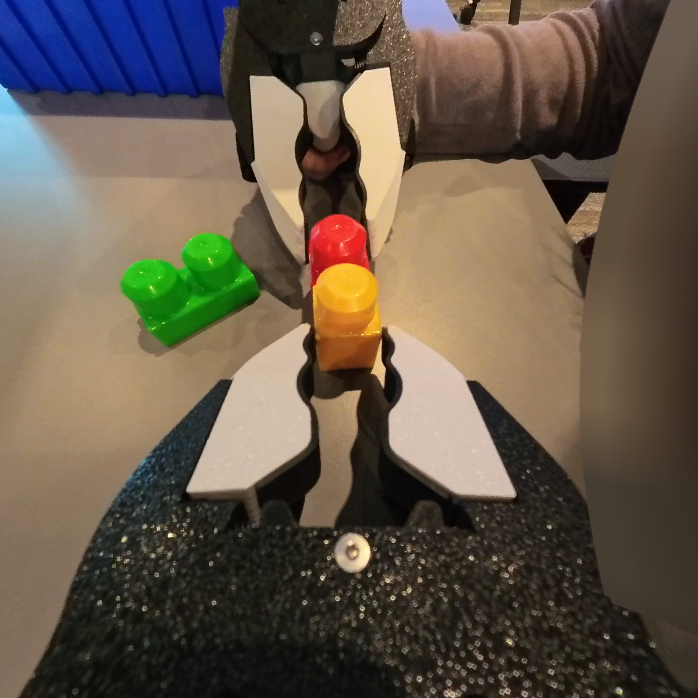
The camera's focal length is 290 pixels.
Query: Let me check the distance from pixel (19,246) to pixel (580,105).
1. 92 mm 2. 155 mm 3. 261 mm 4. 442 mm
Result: 4
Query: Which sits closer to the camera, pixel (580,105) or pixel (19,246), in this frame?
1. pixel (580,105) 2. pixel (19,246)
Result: 2
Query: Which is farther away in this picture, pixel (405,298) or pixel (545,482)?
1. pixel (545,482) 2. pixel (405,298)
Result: 2
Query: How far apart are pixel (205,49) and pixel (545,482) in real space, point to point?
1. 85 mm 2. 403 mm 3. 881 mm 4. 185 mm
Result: 2
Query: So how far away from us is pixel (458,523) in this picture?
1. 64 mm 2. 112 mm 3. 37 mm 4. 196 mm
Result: 1
